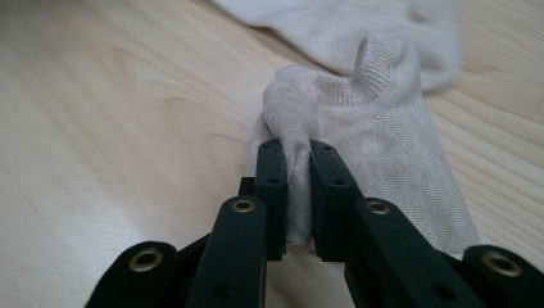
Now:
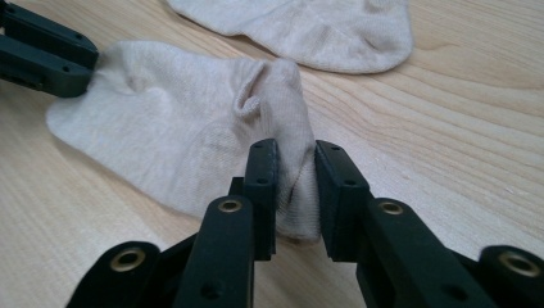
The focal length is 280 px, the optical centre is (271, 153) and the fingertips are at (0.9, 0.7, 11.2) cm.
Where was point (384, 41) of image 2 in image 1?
[428, 58]
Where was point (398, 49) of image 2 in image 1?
[442, 69]
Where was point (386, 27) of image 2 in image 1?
[432, 42]
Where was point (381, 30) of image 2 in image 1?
[426, 44]
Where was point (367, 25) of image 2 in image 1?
[410, 36]
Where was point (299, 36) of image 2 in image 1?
[333, 38]
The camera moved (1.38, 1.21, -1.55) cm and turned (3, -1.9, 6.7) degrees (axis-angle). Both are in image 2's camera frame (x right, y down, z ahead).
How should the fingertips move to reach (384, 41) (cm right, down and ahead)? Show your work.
In image 1: (428, 58)
Lens distortion: small
Without the rotation = (428, 58) rotated by (-3, 1.9, -6.7) degrees = (426, 54)
Parallax in x = 426 − 384 = 42 px
Pixels from centre = 426 − 271 = 155 px
Depth = (focal length × move right − pixels from centre × move ahead) ÷ parallax = (280 × 1.38 − 155 × (-1.55)) ÷ 42 = (386.4 − (-240.25)) ÷ 42 = 626.65 ÷ 42 = 14.9 cm
Right of the camera = (x − centre x) × depth ÷ focal length = (384 − 271) × 14.9 ÷ 280 = 6.0 cm
Down from the camera = (y − centre y) × depth ÷ focal length = (41 − 153) × 14.9 ÷ 280 = -6.0 cm
Offset = (right, down, depth) − fingertips = (6.0, -6.0, 14.9) − (0.9, 0.7, 11.2) = (5.1, -6.7, 3.7) cm
If I closed now, would that point be between the fingertips? no
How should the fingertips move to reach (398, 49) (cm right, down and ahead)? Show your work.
In image 1: (442, 69)
Lens distortion: small
Without the rotation = (442, 69) rotated by (-3, 1.9, -6.7) degrees = (442, 63)
Parallax in x = 442 − 398 = 44 px
Pixels from centre = 442 − 271 = 171 px
Depth = (focal length × move right − pixels from centre × move ahead) ÷ parallax = (280 × 1.38 − 171 × (-1.55)) ÷ 44 = (386.4 − (-265.05)) ÷ 44 = 651.45 ÷ 44 = 14.8 cm
Right of the camera = (x − centre x) × depth ÷ focal length = (398 − 271) × 14.8 ÷ 280 = 6.7 cm
Down from the camera = (y − centre y) × depth ÷ focal length = (49 − 153) × 14.8 ÷ 280 = -5.5 cm
Offset = (right, down, depth) − fingertips = (6.7, -5.5, 14.8) − (0.9, 0.7, 11.2) = (5.8, -6.2, 3.6) cm
If I closed now, would that point be between the fingertips? no
